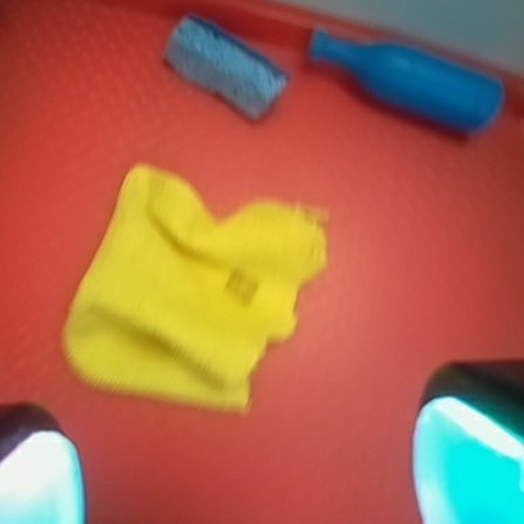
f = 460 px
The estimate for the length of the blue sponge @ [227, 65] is 70 mm.
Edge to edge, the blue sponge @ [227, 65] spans 33 mm.
